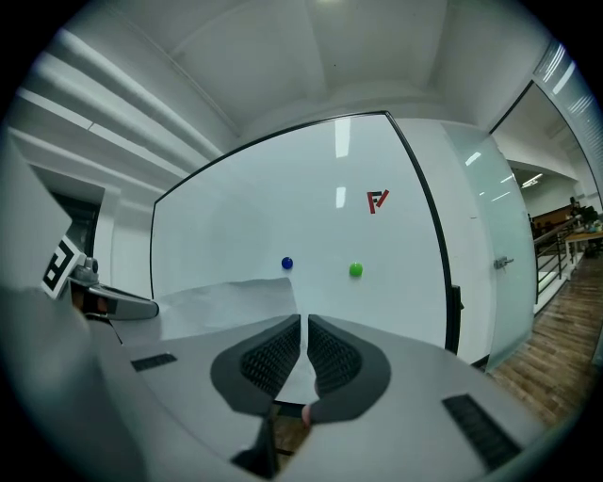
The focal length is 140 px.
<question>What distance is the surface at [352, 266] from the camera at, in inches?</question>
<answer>roughly 12.4 in</answer>
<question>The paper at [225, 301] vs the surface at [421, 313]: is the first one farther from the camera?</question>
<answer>yes</answer>
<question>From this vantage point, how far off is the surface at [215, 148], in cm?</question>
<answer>roughly 72.3 cm</answer>
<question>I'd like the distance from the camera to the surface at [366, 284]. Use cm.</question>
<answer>roughly 30.7 cm</answer>
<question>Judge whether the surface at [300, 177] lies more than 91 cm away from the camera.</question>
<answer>no</answer>
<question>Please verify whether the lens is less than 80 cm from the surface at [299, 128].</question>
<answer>yes</answer>
